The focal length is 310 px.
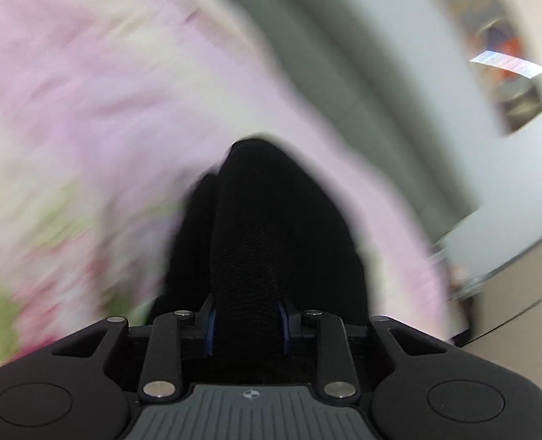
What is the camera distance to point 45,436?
0.035 meters

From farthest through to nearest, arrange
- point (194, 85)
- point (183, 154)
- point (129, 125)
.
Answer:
point (194, 85) → point (183, 154) → point (129, 125)

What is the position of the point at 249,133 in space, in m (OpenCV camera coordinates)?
(-0.042, -0.174, 0.604)

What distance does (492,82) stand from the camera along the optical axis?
124.8cm

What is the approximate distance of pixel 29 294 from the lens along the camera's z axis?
156 millimetres

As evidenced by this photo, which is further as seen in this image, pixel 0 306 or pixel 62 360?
pixel 0 306

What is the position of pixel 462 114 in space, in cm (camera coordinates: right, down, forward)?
(105.4, -57.6, 137.0)

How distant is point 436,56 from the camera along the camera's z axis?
1.216 m

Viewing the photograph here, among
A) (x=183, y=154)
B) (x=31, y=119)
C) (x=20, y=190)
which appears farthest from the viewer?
(x=183, y=154)

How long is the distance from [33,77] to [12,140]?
104mm

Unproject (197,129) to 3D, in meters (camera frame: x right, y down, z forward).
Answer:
(-0.113, -0.141, 0.456)

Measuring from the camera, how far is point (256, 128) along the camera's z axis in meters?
0.651

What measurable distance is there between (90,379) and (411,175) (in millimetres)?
1594

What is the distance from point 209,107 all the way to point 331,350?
1.726 feet

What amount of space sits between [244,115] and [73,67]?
390 millimetres

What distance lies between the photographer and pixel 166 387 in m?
0.059

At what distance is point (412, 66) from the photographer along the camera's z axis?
1261mm

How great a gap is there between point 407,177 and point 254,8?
105.2 centimetres

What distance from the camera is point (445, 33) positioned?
1.145 m

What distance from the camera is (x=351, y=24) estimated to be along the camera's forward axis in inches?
43.57

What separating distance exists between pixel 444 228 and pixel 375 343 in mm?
1822

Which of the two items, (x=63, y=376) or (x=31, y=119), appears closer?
(x=63, y=376)
